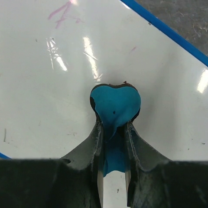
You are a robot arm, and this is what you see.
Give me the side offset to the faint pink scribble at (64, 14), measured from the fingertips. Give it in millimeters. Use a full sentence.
The left/right displacement of the faint pink scribble at (64, 14) relative to the tool tip is 42 mm left.
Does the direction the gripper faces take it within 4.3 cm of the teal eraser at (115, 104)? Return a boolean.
True
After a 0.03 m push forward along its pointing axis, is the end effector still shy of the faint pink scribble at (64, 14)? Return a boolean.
True
